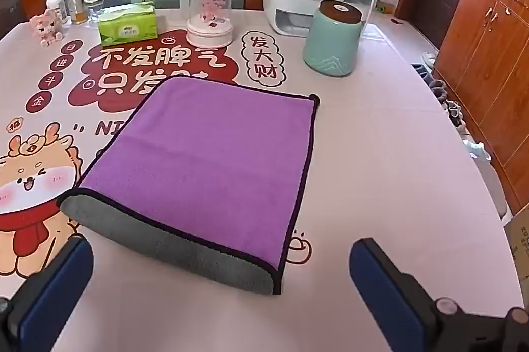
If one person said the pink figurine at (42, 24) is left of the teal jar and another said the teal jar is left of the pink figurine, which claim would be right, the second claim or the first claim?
the first claim
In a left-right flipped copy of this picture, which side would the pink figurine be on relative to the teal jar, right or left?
right
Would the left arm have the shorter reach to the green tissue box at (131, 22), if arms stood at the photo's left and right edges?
yes
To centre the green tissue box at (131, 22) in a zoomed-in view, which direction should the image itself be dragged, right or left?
right
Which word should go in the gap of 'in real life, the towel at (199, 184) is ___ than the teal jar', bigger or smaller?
bigger
